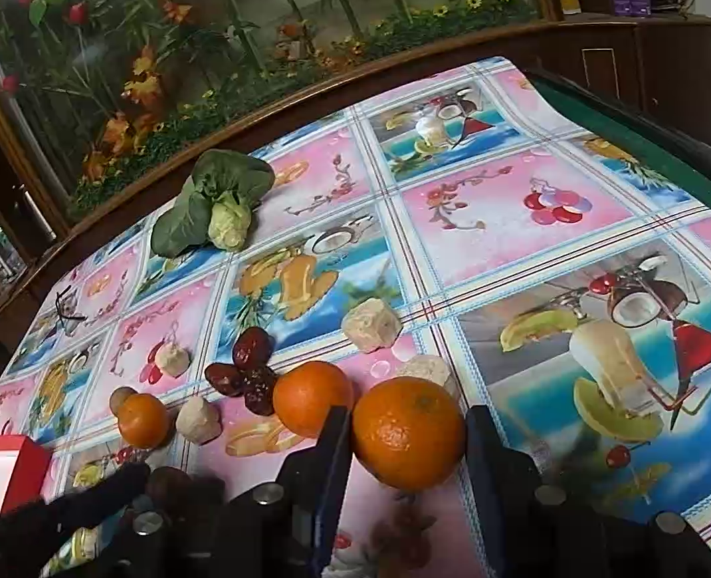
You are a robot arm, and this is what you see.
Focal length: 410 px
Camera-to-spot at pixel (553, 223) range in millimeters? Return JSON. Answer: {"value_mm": 209}
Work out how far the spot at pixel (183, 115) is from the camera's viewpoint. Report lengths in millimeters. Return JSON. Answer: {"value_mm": 1089}
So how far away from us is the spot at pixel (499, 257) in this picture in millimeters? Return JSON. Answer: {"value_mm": 206}
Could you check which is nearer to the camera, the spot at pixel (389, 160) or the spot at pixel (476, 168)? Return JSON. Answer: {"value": "spot at pixel (476, 168)"}
